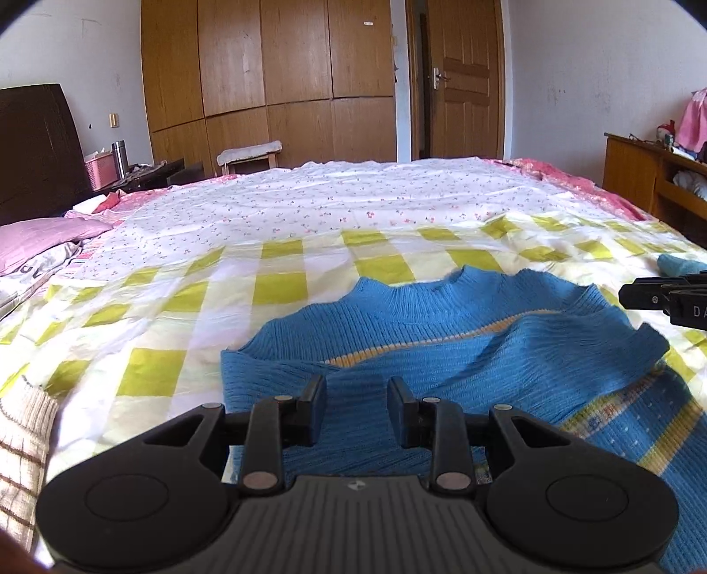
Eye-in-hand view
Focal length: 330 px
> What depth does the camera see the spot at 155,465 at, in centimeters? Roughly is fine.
6
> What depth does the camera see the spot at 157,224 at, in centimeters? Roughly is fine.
67
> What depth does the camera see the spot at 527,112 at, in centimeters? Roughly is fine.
226
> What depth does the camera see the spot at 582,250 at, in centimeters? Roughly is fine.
40
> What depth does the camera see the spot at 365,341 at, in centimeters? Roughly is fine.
25
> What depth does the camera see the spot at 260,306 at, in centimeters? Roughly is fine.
32
